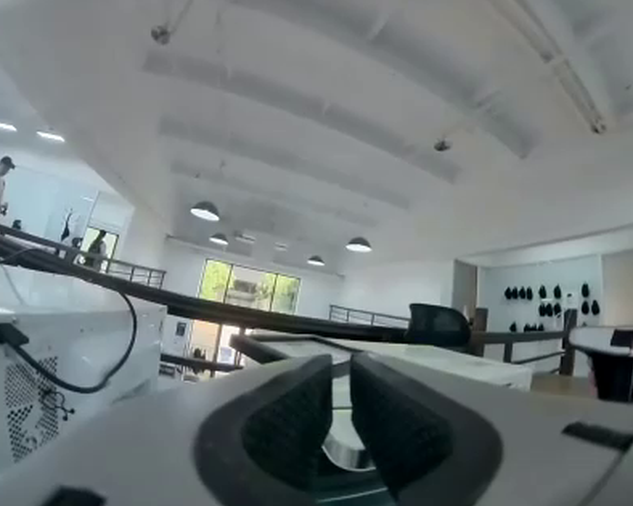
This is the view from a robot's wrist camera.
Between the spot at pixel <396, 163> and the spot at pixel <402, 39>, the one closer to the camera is the spot at pixel <402, 39>.
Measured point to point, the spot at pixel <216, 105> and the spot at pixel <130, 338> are 406 centimetres apart.
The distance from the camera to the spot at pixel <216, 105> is 331 centimetres.
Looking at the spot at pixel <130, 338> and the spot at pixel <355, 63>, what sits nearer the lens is the spot at pixel <130, 338>.
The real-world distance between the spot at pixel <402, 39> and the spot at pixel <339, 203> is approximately 377 centimetres.
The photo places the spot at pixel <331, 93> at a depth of 286 centimetres.
